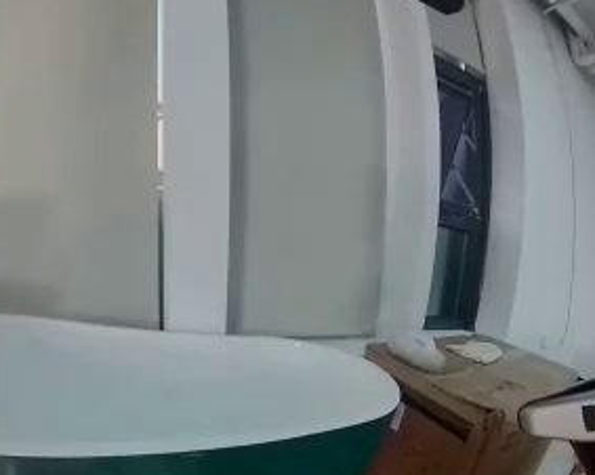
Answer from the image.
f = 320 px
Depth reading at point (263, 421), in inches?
about 35.4 in

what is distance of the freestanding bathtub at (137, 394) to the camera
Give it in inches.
about 31.0 in

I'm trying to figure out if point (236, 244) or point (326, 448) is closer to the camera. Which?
point (326, 448)

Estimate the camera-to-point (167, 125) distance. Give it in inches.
about 40.0 in

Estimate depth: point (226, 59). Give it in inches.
about 43.9 in

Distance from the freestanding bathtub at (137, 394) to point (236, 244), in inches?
about 26.6 in

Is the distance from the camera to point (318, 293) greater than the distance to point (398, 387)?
yes

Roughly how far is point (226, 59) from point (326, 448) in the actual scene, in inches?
about 47.6 in

